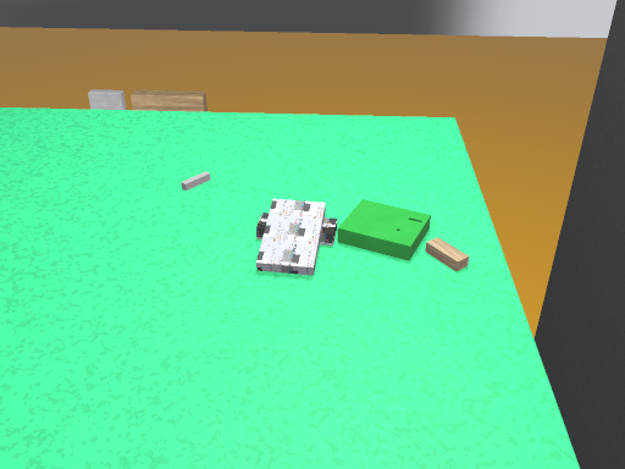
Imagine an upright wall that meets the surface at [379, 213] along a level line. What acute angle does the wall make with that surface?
90°
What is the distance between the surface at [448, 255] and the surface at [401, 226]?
10 cm
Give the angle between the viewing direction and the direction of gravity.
58°
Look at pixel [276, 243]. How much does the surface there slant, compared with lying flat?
14°
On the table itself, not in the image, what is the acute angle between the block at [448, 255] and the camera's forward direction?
36°
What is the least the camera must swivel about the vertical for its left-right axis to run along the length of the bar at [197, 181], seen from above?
49°
